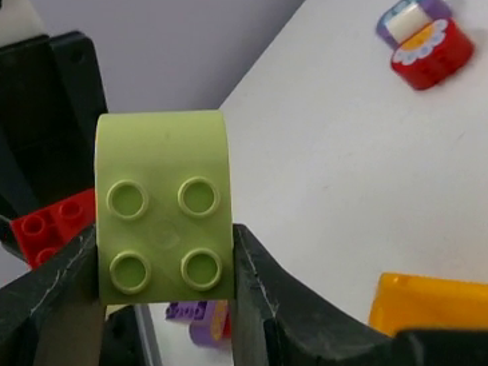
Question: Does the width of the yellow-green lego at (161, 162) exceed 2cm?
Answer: Yes.

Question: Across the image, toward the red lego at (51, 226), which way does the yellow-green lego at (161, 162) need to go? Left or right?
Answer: Left.

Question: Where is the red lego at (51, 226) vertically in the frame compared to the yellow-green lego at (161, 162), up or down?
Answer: Down.

